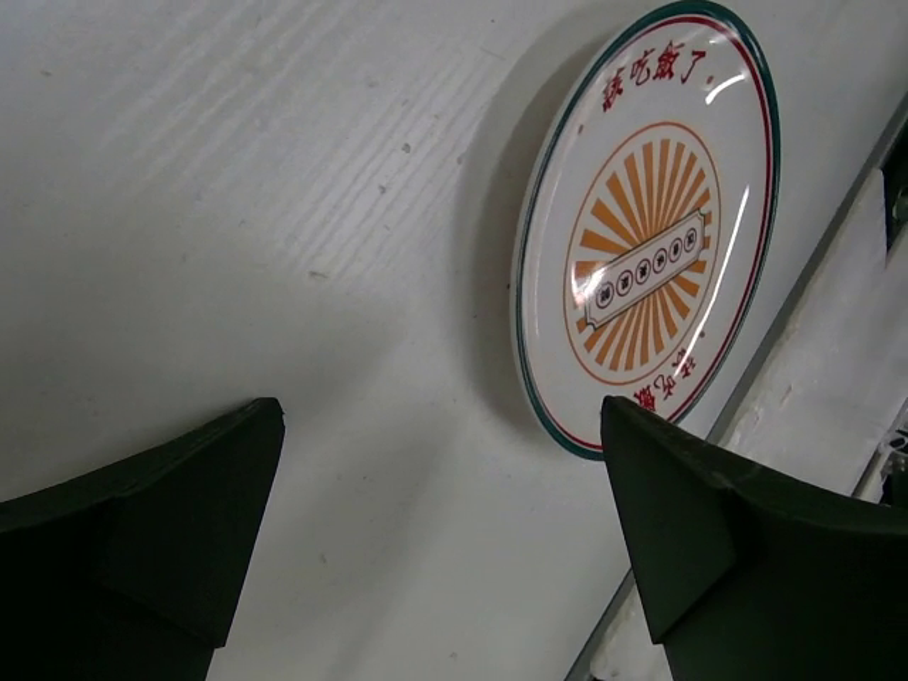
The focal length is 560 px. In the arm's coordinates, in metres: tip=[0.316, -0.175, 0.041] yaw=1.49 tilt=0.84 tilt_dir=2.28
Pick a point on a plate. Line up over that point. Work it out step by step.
Plate: pixel (647, 216)
Spot straight below the gripper: (382, 378)
Error right in the image ≈ 0.124 m
Error up in the image ≈ 0.041 m
Image right, in the arm's axes = (cos(yaw), sin(yaw)) = (cos(1.49), sin(1.49)) = (0.081, 0.997)
Image up, in the arm's axes = (-sin(yaw), cos(yaw)) = (-0.997, 0.081)
Move = error right × image right + error up × image up = 0.124 × (0.081, 0.997) + 0.041 × (-0.997, 0.081) = (-0.031, 0.127) m
New position = tip + move = (0.316, -0.175) + (-0.031, 0.127) = (0.285, -0.048) m
Distance to move = √((-0.031)² + 0.127²) = 0.131 m
Lined up before moving (within 0.02 m)? 0.131 ≥ 0.02, so no
